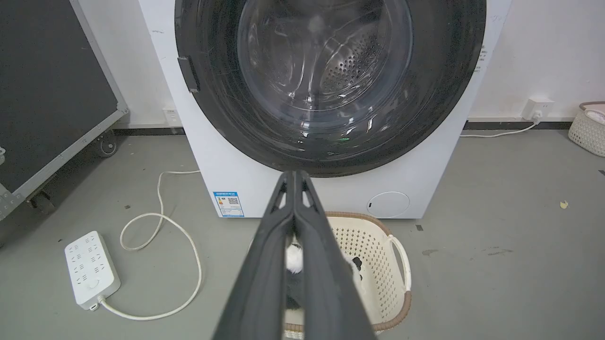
width across the white power strip at pixel (95,281) (centimetres) ... 10.7
depth of the white power strip at pixel (95,281) (centimetres) ... 56.9
